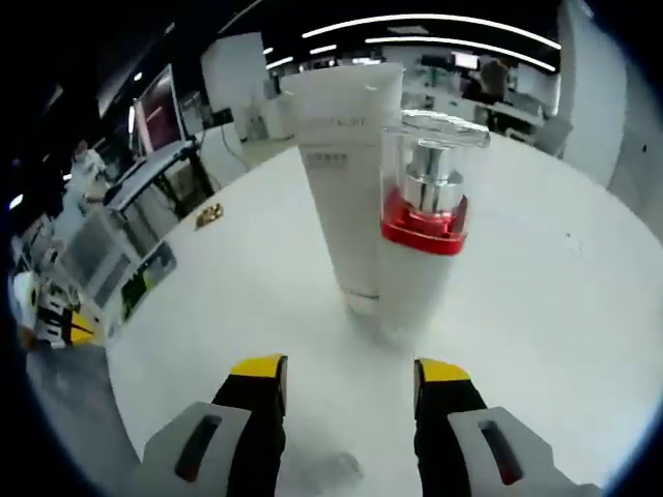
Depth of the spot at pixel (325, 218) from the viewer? Maybe 12.7 cm.
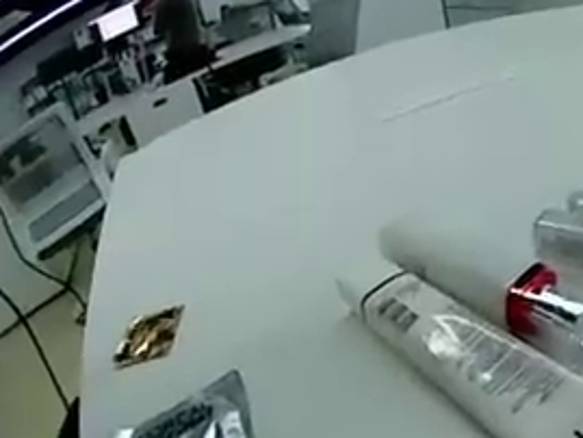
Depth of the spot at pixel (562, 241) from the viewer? Maybe 27.3 cm.
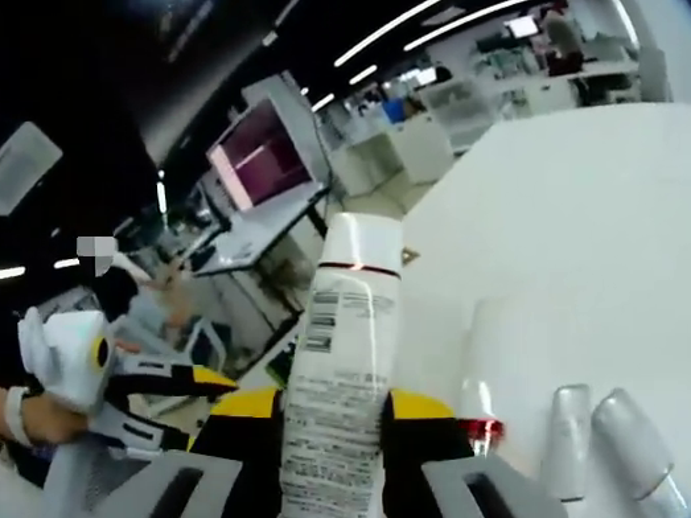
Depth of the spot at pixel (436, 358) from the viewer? Maybe 25.2 cm.
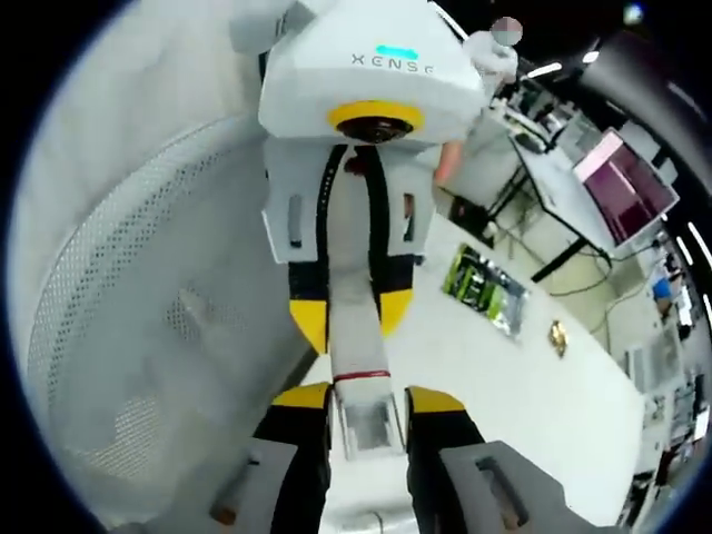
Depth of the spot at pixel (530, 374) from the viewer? Maybe 27.4 cm.
